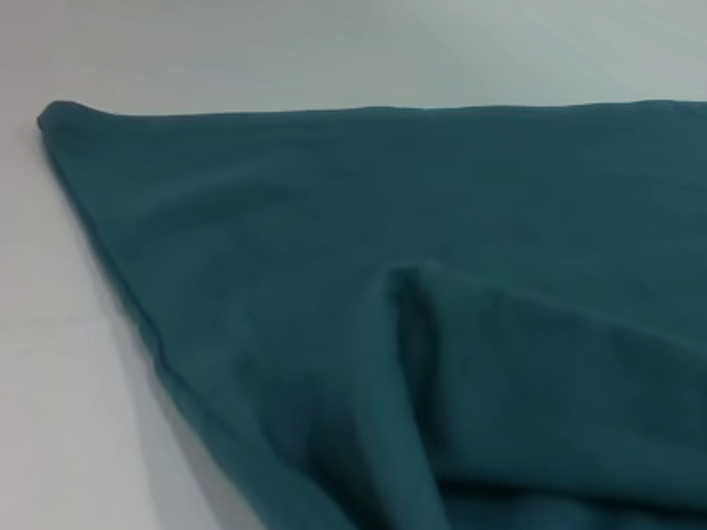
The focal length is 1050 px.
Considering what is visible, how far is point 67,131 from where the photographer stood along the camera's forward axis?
507 mm

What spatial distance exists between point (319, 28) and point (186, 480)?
19.67 inches

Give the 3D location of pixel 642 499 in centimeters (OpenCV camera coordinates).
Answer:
(8.3, 6.7, 29.6)

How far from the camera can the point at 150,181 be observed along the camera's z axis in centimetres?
46.8

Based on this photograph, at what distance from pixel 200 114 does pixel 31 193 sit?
0.124 m

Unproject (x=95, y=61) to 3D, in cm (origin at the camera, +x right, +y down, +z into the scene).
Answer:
(-14.9, -11.8, 62.2)

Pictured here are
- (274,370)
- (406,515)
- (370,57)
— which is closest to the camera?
(406,515)

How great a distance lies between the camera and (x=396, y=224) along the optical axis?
0.454m

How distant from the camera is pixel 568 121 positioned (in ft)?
1.984

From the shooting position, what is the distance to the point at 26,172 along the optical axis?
0.471 metres

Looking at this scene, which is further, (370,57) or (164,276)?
(370,57)

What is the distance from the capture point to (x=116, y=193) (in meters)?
0.453

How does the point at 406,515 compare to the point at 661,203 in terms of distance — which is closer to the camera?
the point at 406,515

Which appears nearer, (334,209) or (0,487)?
(0,487)

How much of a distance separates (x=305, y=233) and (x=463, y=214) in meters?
0.079

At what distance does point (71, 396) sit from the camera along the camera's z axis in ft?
1.067

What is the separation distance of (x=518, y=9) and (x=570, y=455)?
0.617 meters

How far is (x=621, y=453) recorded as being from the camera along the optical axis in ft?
1.010

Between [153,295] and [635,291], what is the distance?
18.9 centimetres

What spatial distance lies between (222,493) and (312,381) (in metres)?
0.055

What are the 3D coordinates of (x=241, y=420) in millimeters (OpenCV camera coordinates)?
(-33, 46, 309)

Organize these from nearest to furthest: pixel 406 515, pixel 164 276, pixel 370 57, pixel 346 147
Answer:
1. pixel 406 515
2. pixel 164 276
3. pixel 346 147
4. pixel 370 57

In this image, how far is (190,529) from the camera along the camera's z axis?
277 mm
